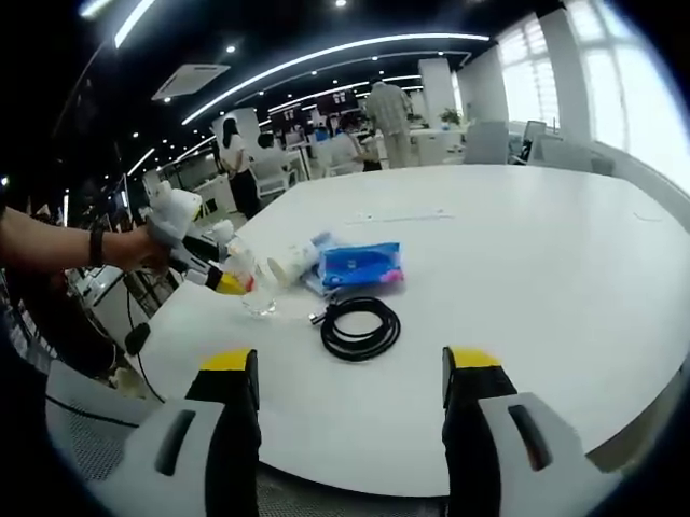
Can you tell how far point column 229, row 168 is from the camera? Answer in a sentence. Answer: The camera is separated from point column 229, row 168 by 104 in.
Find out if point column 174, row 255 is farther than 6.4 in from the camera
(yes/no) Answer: yes
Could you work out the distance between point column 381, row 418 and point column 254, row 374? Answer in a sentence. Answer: Taking depth into account, point column 381, row 418 and point column 254, row 374 are 7 in apart.
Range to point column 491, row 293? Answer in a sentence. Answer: In this image, the depth of point column 491, row 293 is roughly 12 in.
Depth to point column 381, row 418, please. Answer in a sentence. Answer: From the viewpoint of this photo, point column 381, row 418 is 8 in away.
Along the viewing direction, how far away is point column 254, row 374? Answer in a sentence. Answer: From where the picture was taken, point column 254, row 374 is about 4 in away.
